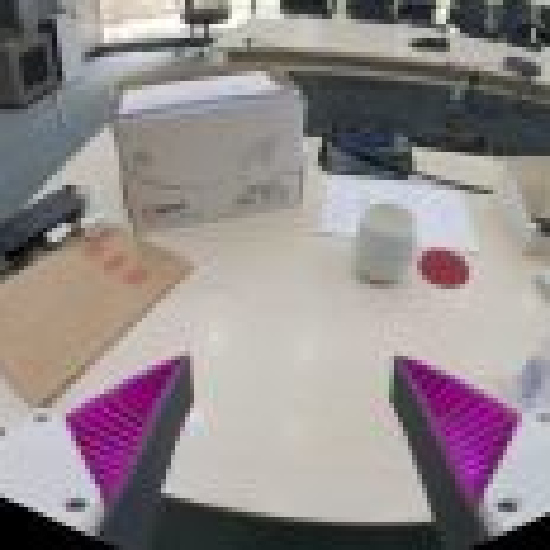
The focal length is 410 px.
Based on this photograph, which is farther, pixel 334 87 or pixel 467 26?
pixel 467 26

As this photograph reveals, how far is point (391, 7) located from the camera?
373.2cm

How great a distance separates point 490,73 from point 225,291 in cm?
177.6

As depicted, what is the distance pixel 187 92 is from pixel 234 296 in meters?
0.387

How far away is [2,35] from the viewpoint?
298.2cm

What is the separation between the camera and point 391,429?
460mm

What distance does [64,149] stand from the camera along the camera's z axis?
251.1cm

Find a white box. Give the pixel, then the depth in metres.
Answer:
(210, 144), 0.633 metres

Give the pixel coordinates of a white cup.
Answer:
[386,244]

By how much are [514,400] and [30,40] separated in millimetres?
4181

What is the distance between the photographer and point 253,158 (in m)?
0.672

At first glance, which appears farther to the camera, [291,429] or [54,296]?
[54,296]

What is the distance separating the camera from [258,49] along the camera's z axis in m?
1.730

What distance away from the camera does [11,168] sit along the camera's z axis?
7.688ft

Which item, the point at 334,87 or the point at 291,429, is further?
the point at 334,87

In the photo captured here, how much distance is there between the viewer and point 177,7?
4213 millimetres

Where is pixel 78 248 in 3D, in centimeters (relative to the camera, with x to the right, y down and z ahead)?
(-35.0, -3.5, 67.8)

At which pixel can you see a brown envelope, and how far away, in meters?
(78,305), 0.586 meters

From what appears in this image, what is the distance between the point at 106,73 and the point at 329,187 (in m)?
3.979

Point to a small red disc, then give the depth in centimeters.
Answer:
(448,272), 64.8 centimeters

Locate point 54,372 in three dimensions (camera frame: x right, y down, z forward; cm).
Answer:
(-29.6, 14.2, 49.3)
